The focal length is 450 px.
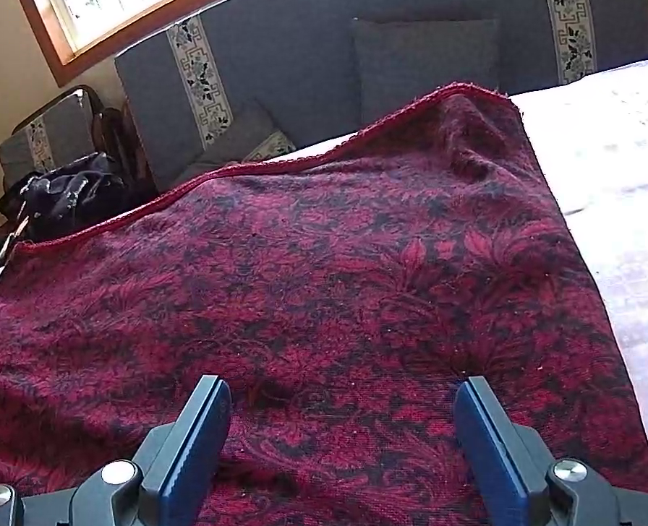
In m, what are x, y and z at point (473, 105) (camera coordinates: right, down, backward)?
(0.068, -0.073, -0.190)

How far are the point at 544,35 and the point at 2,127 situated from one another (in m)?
1.697

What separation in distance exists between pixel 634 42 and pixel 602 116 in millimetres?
731

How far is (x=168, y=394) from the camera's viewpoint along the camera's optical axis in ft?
0.449

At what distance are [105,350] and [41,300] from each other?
9.6 centimetres

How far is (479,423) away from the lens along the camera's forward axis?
0.088 metres

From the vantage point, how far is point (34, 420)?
0.146 meters

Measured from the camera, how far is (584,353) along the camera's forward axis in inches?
3.91

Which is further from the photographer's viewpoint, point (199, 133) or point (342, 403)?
point (199, 133)

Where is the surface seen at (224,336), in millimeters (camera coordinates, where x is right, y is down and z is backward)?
(-33, 24, -145)

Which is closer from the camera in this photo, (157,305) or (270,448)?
(270,448)

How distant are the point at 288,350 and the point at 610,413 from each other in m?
0.092

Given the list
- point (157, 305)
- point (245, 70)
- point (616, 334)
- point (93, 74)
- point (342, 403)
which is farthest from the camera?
point (93, 74)

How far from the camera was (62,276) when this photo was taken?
0.233 m

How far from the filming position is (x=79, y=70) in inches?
46.12

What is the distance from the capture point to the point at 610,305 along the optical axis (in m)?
0.148

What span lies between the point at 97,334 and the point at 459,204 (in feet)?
0.511

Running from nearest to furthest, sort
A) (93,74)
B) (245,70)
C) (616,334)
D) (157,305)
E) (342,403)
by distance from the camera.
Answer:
(342,403)
(616,334)
(157,305)
(245,70)
(93,74)

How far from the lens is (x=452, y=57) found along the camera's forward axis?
782 millimetres

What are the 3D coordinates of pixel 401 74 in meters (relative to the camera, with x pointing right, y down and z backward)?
(0.149, -0.374, -0.823)

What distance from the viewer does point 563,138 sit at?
0.258 meters

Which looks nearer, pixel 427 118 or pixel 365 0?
pixel 427 118

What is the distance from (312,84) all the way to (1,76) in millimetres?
1148
